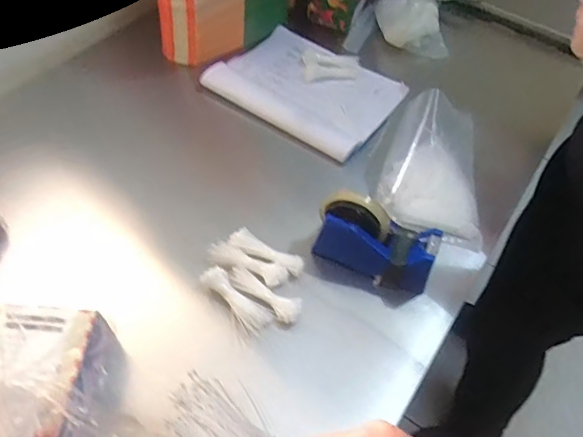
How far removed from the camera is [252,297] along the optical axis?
2.053 ft

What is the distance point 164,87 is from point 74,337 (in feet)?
2.350

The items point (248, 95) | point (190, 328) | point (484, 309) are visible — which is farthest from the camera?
point (190, 328)

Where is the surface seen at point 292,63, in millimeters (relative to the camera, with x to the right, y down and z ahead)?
(2, -287, 907)

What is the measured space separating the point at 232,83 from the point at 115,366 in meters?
0.502

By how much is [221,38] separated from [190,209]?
511 mm

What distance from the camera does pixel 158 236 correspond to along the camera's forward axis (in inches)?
49.58

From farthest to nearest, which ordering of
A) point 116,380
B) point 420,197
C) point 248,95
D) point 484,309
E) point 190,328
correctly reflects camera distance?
1. point 190,328
2. point 484,309
3. point 248,95
4. point 420,197
5. point 116,380

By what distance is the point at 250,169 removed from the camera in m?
1.324

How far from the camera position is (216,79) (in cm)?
85.5

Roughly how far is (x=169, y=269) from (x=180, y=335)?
169 mm

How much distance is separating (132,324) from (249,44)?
0.710 m

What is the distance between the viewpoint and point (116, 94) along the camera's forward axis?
1.077 m

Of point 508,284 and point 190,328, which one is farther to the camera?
point 190,328

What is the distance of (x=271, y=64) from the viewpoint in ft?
2.969

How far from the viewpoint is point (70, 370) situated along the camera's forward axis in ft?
1.691

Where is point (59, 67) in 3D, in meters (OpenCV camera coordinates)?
(-0.464, -0.302, 0.979)

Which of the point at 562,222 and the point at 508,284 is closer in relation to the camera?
the point at 562,222

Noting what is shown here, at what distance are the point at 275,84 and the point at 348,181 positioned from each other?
0.761ft

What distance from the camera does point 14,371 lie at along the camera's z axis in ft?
1.651

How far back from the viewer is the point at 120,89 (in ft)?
3.519

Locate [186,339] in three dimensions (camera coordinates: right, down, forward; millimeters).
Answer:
(-264, 307, 1236)

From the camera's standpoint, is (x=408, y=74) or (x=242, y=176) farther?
(x=242, y=176)
